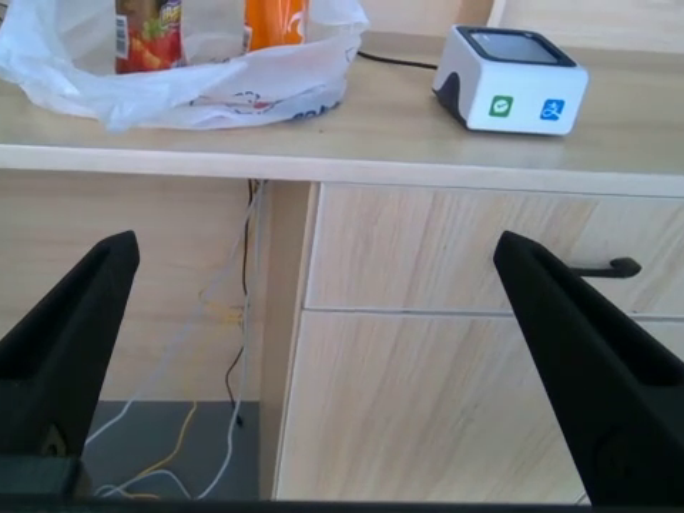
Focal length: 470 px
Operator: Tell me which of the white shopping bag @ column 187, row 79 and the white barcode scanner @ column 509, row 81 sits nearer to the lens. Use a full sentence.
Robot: Comparing how far the white shopping bag @ column 187, row 79 and the white barcode scanner @ column 509, row 81 are from the camera, the nearer is the white shopping bag.
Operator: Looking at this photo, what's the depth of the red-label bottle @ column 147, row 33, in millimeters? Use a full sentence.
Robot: The camera is separated from the red-label bottle @ column 147, row 33 by 378 mm.
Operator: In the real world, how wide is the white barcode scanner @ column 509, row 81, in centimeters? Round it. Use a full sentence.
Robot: The span of the white barcode scanner @ column 509, row 81 from edge to edge is 13 cm.
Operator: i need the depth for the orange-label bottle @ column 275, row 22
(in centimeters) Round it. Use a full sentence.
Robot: The z-distance from the camera to the orange-label bottle @ column 275, row 22 is 42 cm.
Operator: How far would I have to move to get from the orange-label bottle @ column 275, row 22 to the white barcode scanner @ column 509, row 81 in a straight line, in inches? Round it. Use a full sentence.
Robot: The estimated distance from the white barcode scanner @ column 509, row 81 to the orange-label bottle @ column 275, row 22 is 8 in.
